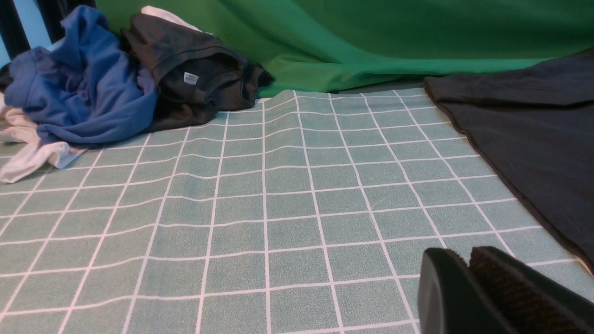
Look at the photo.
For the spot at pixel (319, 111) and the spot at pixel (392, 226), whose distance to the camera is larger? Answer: spot at pixel (319, 111)
